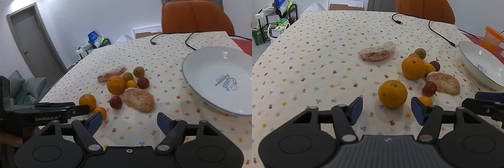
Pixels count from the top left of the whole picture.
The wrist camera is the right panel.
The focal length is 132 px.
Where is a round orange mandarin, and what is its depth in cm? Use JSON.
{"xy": [392, 93], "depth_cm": 16.3}
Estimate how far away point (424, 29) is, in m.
0.45
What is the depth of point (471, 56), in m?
0.35
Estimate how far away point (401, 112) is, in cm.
17.6
